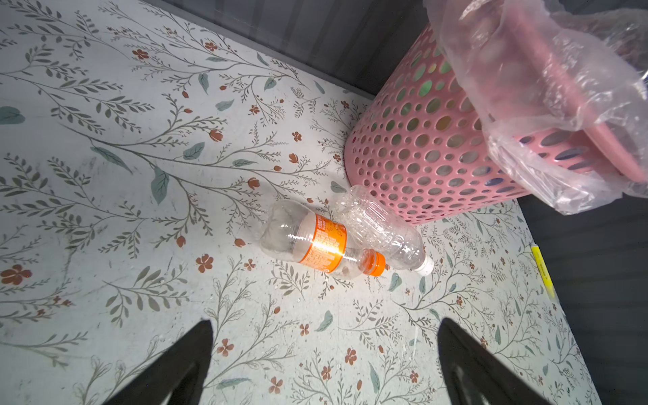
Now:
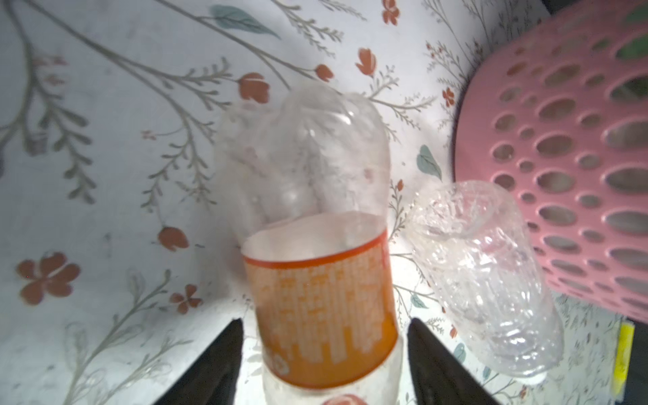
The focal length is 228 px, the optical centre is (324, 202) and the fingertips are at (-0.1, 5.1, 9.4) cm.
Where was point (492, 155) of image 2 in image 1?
[359, 174]
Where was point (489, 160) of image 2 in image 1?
[359, 176]
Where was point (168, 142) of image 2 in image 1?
[230, 209]
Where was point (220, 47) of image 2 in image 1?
[238, 173]
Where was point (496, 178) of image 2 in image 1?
[364, 182]
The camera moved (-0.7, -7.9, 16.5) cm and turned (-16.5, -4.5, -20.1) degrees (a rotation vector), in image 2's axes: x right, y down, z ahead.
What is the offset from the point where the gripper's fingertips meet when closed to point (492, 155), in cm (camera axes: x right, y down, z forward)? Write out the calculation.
Same point in image 1: (359, 174)
Lens distortion: small
With the camera's turn undone = (359, 174) rotated by (16.5, 4.5, 20.1) degrees = (401, 122)
Parallax in x = 401 - 492 = -91 px
Pixels from centre = 401 - 324 = 77 px
Depth = (focal length × move right - pixels from centre × move ahead) / parallax = (228 × (-0.7) - 77 × 16.5) / (-91) = (-159.6 - 1270.5) / (-91) = -1430.1 / (-91) = 15.7 cm
Right of the camera = (x - centre x) × depth / focal length = (492 - 324) × 15.7 / 228 = 11.6 cm
Down from the camera = (y - centre y) × depth / focal length = (155 - 202) × 15.7 / 228 = -3.2 cm
Offset = (right, down, depth) - fingertips = (11.6, -3.2, 15.7) - (-0.1, 5.1, 9.4) = (11.7, -8.3, 6.3) cm
If I closed now, would that point be between the fingertips? no
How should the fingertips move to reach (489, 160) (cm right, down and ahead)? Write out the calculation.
Same point in image 1: (359, 176)
Lens distortion: small
With the camera's turn undone = (359, 176) rotated by (16.5, 4.5, 20.1) degrees = (400, 124)
Parallax in x = 400 - 489 = -89 px
Pixels from centre = 400 - 324 = 76 px
Depth = (focal length × move right - pixels from centre × move ahead) / parallax = (228 × (-0.7) - 76 × 16.5) / (-89) = (-159.6 - 1254) / (-89) = -1413.6 / (-89) = 15.9 cm
Right of the camera = (x - centre x) × depth / focal length = (489 - 324) × 15.9 / 228 = 11.5 cm
Down from the camera = (y - centre y) × depth / focal length = (160 - 202) × 15.9 / 228 = -2.9 cm
Offset = (right, down, depth) - fingertips = (11.5, -2.9, 15.9) - (-0.1, 5.1, 9.4) = (11.6, -8.0, 6.5) cm
If I closed now, would that point be between the fingertips? no
